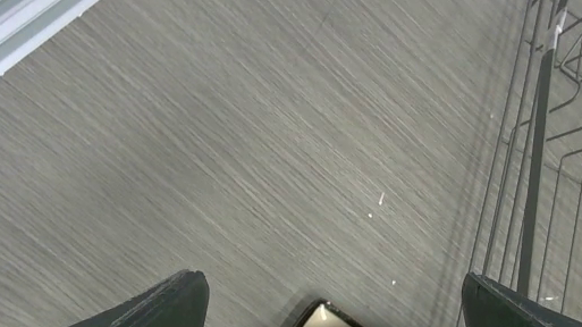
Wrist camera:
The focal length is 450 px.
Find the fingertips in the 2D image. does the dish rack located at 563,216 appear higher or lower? Higher.
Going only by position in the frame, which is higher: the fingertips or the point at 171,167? The point at 171,167.
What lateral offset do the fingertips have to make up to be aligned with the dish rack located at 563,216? 21.6 centimeters to the right.
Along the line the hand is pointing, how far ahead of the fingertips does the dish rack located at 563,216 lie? 19.7 centimeters.
